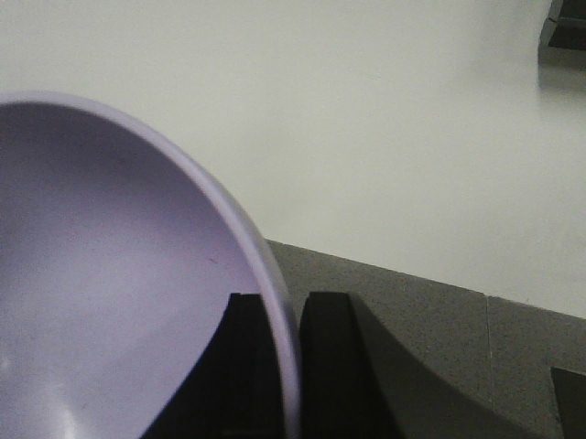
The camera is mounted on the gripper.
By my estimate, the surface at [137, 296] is 15 centimetres from the camera.
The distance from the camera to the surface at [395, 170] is 57 centimetres.
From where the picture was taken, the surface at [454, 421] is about 6 centimetres away.
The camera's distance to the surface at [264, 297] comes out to 9 centimetres.
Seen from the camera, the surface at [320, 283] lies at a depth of 59 centimetres.
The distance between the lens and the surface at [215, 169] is 65 centimetres.
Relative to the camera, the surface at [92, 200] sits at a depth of 14 centimetres.
